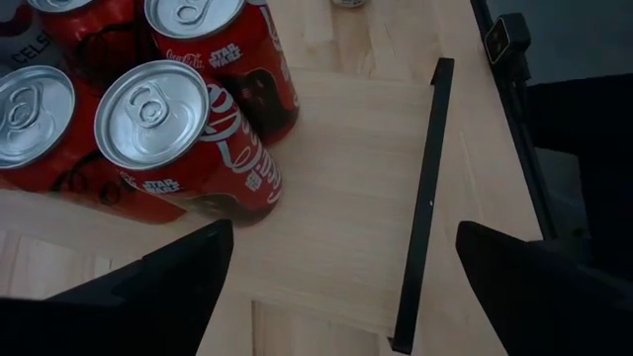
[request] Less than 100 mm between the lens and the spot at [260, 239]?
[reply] No
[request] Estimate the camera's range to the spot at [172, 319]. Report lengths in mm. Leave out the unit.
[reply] 71
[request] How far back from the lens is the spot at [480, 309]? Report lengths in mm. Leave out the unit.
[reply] 342
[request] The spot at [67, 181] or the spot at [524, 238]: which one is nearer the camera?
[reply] spot at [67, 181]
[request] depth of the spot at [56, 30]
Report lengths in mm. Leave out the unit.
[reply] 177
